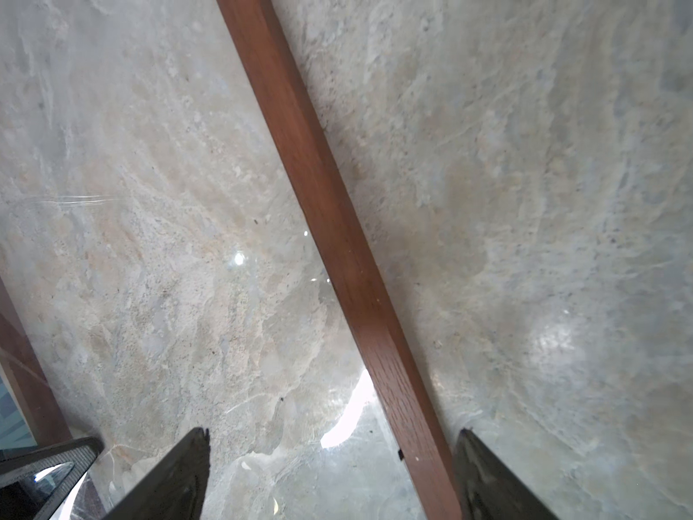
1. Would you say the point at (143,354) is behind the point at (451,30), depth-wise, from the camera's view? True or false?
true
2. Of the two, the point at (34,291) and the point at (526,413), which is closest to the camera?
the point at (526,413)
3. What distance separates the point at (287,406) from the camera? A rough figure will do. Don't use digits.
one hundred fifty-five millimetres
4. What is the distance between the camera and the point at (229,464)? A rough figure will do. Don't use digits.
one hundred seventy-eight millimetres
